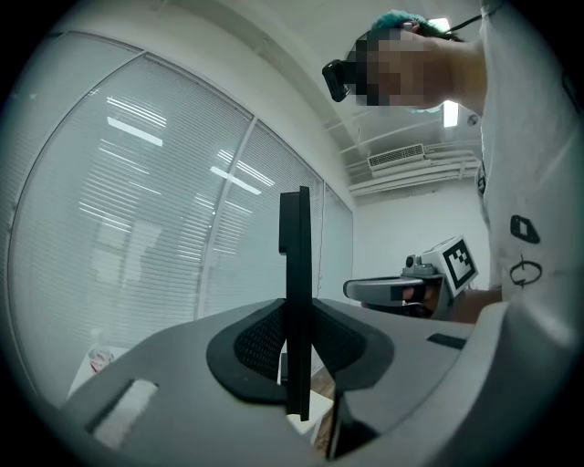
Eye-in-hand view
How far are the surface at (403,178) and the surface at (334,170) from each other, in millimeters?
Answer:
They're about 1096 millimeters apart.
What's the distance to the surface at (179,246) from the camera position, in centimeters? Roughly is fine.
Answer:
It's 55 centimeters away.
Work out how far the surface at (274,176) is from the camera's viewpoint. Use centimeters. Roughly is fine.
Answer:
Its depth is about 105 centimeters.
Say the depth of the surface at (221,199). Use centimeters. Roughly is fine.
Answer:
I'd estimate 70 centimeters.
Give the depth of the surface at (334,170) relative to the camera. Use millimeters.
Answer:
Somewhere near 1889 millimeters.
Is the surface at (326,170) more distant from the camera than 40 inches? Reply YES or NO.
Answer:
YES.
